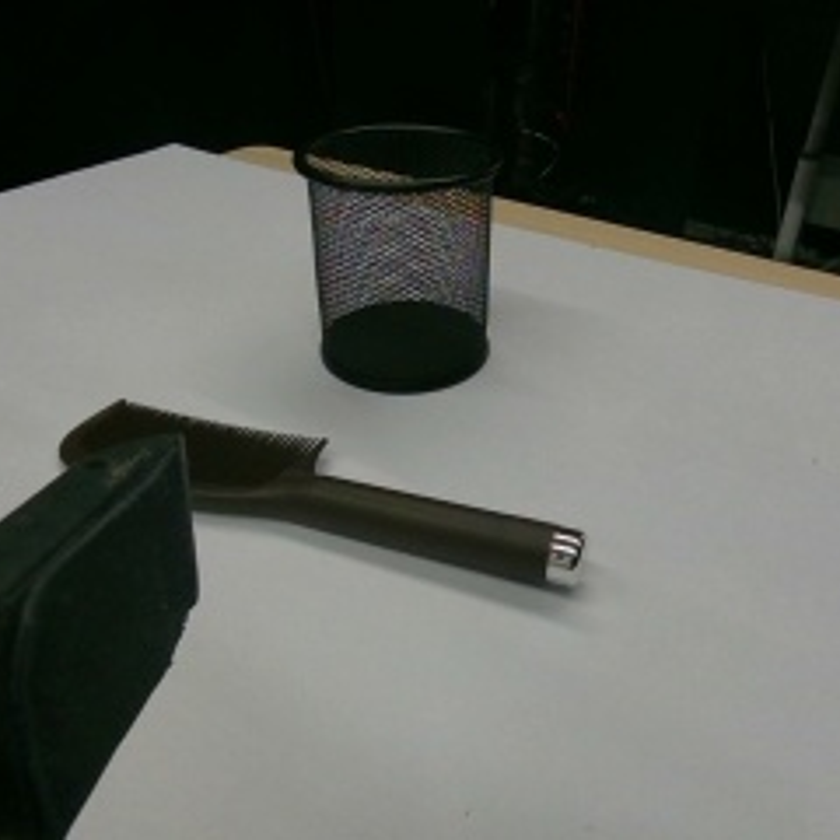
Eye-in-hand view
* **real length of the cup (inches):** 5.0
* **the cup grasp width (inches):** 2.9
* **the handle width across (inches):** 0.8
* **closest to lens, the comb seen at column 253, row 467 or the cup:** comb
